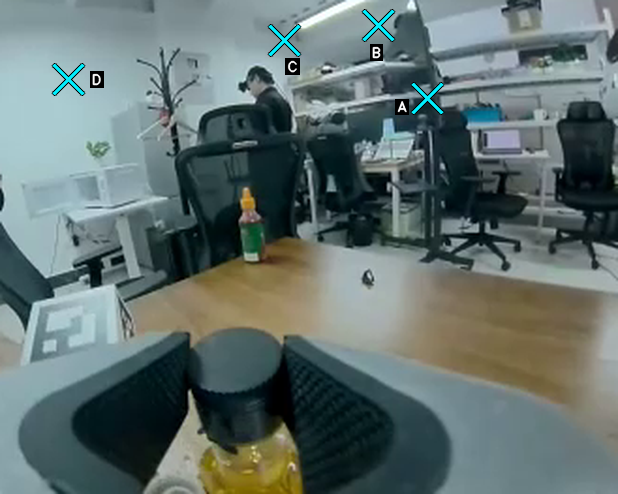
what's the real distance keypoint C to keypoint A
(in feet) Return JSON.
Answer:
{"estimate_ft": 10.3}
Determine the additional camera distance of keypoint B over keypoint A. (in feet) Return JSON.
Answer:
{"estimate_ft": 5.6}
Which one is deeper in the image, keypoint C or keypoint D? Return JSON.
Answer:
{"estimate": "keypoint C"}
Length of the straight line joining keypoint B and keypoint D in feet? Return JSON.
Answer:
{"estimate_ft": 12.7}
